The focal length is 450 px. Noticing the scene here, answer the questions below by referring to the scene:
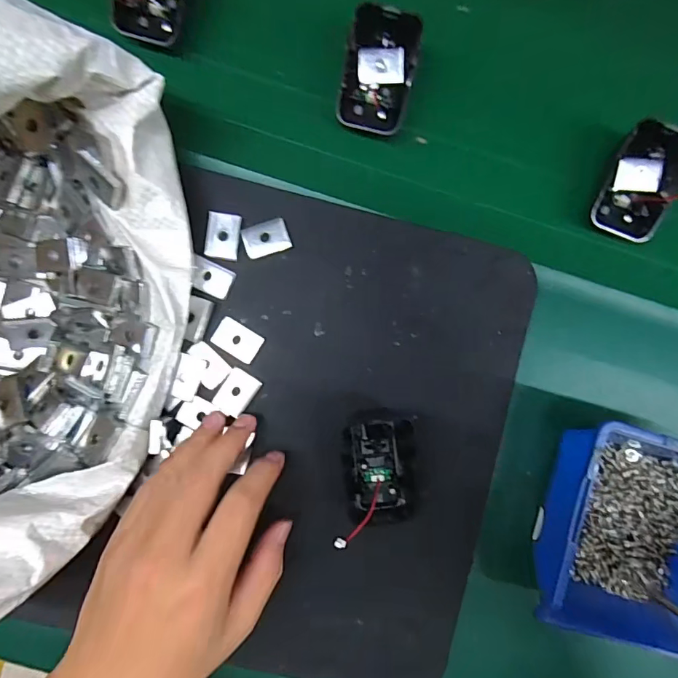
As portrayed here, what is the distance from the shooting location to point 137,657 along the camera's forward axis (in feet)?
0.694

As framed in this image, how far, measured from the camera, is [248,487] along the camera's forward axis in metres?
0.245

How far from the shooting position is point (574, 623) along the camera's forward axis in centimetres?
25.6

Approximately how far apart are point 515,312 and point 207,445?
21.1cm

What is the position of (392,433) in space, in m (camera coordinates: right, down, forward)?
(0.035, 0.061, 0.286)

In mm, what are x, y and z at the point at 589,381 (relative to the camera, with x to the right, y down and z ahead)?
(170, 29, 300)

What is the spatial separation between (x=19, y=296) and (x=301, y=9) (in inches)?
11.86

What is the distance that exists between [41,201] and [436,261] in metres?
0.244

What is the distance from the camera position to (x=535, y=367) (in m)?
0.297

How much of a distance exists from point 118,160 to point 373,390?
0.650 ft

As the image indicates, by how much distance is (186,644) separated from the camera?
21.5cm

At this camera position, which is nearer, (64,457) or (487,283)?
(64,457)

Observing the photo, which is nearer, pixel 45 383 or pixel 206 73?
pixel 45 383

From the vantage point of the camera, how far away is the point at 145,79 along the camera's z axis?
0.239 meters

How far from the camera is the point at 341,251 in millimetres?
292

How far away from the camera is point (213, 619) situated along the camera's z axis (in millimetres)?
223

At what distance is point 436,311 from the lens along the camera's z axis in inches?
11.73

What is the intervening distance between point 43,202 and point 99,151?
0.200 ft

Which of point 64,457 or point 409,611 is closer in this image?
point 64,457

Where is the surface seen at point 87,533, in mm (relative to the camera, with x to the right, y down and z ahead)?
(-134, 104, 244)

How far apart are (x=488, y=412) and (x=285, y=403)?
13.5 centimetres
